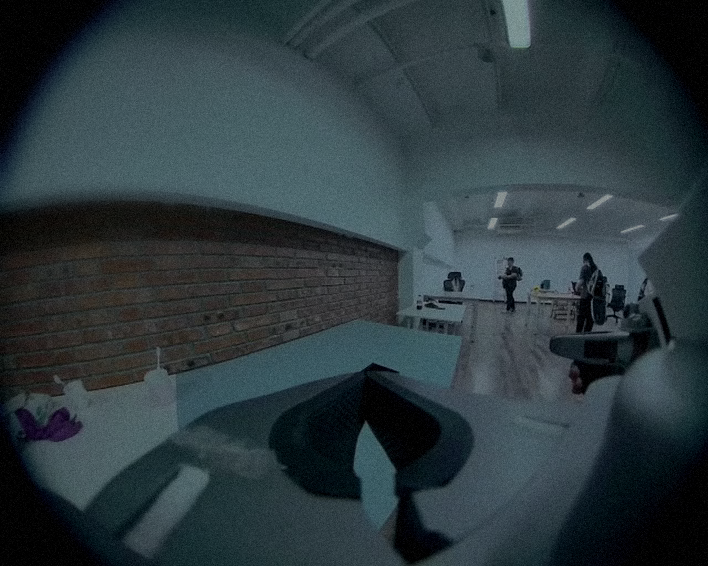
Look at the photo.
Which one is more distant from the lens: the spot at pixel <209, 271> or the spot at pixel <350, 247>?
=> The spot at pixel <350, 247>.
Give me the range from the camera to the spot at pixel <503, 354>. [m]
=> Roughly 1.74 metres.
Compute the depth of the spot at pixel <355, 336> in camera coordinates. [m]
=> Roughly 0.96 metres.
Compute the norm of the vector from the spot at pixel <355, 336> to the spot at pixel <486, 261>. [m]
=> Roughly 5.47 metres.
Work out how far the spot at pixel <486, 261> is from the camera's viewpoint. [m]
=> Roughly 4.45 metres.
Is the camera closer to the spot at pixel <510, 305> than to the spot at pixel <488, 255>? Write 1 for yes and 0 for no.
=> 1
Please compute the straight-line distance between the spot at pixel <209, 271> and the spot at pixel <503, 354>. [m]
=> Roughly 3.02 metres.
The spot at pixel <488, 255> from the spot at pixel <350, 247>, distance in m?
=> Roughly 5.27 metres.
